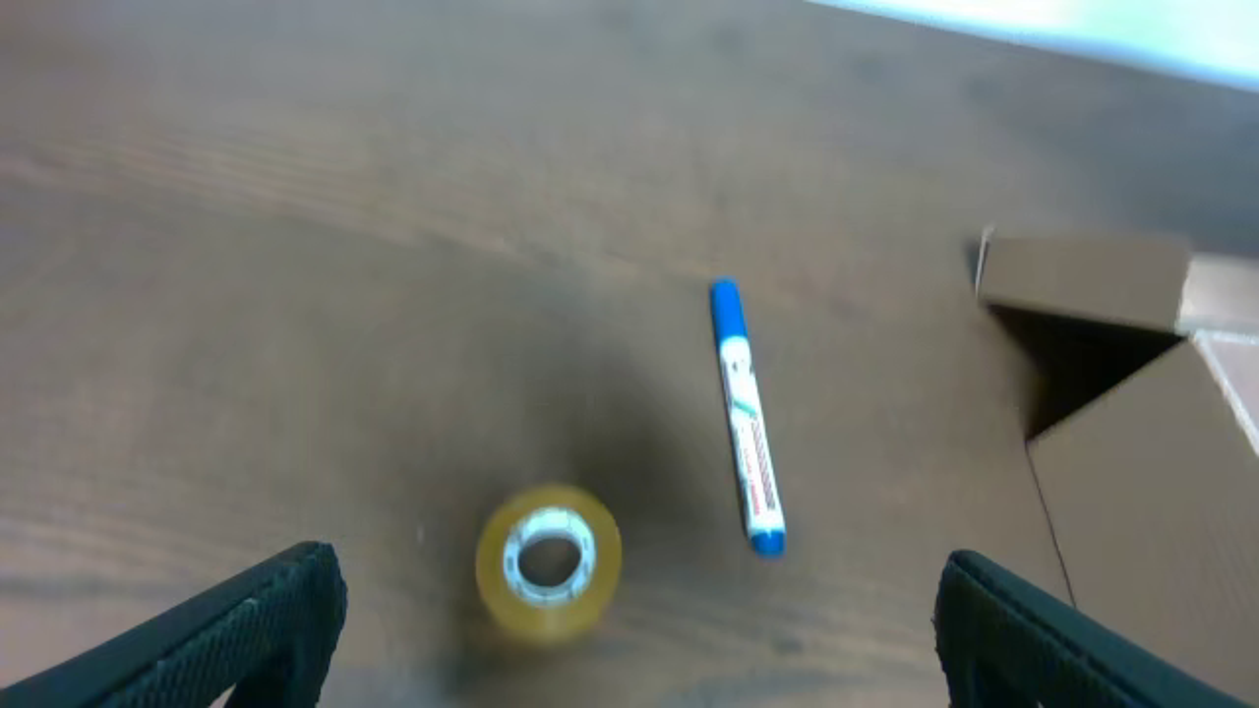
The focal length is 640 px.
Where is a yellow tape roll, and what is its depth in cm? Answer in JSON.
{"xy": [543, 612], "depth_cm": 23.2}
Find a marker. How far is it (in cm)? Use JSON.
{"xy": [762, 508], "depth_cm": 26.9}
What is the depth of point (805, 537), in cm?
28.0
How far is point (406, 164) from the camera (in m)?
0.368
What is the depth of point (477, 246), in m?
0.342
